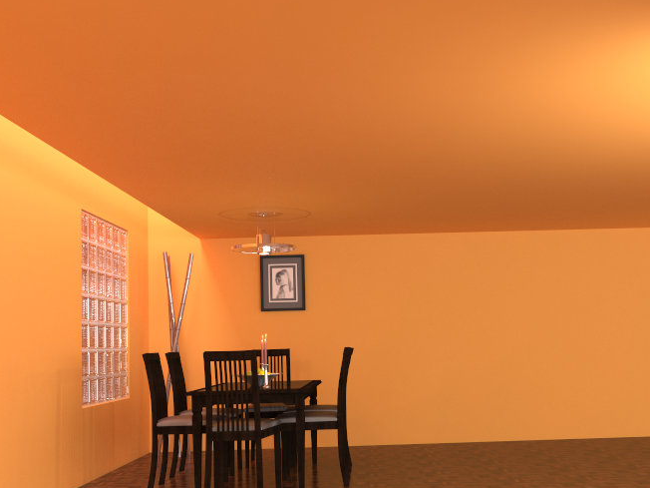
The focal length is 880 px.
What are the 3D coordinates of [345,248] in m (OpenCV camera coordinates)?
(0.17, 0.04, 7.27)

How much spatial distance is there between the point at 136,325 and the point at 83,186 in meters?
1.51

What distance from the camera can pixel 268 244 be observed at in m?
5.80

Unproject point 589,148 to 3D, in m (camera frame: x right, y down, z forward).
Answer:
(1.26, -0.46, 4.15)

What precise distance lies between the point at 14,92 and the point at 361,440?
465cm

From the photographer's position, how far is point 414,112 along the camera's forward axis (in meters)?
3.48

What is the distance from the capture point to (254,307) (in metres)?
7.26

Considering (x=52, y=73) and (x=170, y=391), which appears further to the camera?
(x=170, y=391)

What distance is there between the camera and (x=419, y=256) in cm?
723

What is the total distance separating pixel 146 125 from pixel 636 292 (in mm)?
4853

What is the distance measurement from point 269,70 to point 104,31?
570mm

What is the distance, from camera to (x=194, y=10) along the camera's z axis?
7.98 feet

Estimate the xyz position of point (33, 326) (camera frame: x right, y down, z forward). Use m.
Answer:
(-1.55, 0.44, 4.83)

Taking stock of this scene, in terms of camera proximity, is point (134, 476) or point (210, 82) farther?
point (134, 476)

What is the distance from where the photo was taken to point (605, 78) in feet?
10.0

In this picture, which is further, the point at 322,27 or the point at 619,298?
the point at 619,298

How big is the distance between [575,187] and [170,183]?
7.70 ft

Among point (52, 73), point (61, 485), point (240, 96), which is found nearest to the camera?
point (52, 73)

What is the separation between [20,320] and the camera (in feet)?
15.3

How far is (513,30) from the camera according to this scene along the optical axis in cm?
258

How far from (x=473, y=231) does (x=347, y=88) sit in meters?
4.19

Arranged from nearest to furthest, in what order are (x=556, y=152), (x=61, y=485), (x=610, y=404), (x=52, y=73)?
(x=52, y=73) < (x=556, y=152) < (x=61, y=485) < (x=610, y=404)

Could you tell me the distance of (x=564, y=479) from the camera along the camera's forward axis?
16.3ft
